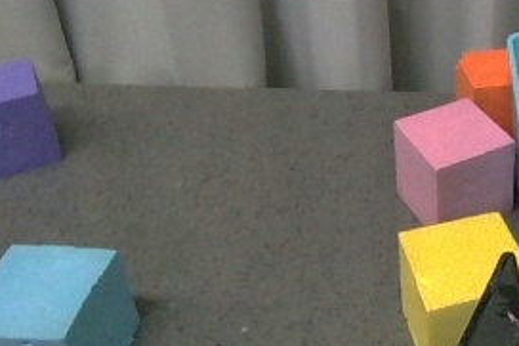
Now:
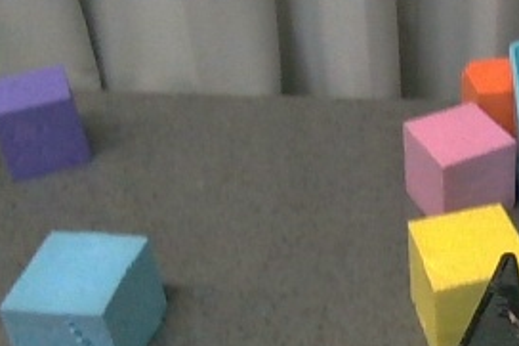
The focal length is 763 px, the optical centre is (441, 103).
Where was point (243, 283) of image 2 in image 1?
[222, 296]
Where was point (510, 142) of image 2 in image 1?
[508, 141]
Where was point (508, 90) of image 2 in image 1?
[506, 84]
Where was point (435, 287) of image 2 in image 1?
[428, 306]
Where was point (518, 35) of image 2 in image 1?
[516, 26]
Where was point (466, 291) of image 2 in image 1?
[461, 310]
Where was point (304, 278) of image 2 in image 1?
[288, 289]
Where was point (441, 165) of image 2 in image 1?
[434, 167]
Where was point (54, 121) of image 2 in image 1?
[20, 119]
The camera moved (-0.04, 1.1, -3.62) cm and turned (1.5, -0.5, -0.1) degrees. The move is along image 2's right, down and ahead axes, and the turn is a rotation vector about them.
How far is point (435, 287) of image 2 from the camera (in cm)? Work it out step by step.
Same point in image 1: (428, 306)
Lens distortion: small
Corrected for the turn = (428, 306) rotated by (-1.5, 0.5, 0.1) degrees = (434, 328)
Shift in y = 328 − 287 = 41 px
Pixels from centre = 328 − 103 = 225 px
Depth = (focal length × move down − pixels from centre × move ahead) / shift = (763 × 1.1 − 225 × (-3.62)) / 41 = (839.3 − (-814.5)) / 41 = 1653.8 / 41 = 40.3 cm
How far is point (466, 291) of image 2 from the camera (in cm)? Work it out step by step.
Same point in image 1: (461, 310)
Lens distortion: small
Corrected for the turn = (461, 310) rotated by (-1.5, 0.5, 0.1) degrees = (467, 332)
Shift in y = 332 − 291 = 41 px
Pixels from centre = 332 − 103 = 229 px
Depth = (focal length × move down − pixels from centre × move ahead) / shift = (763 × 1.1 − 229 × (-3.62)) / 41 = (839.3 − (-828.98)) / 41 = 1668.28 / 41 = 40.7 cm
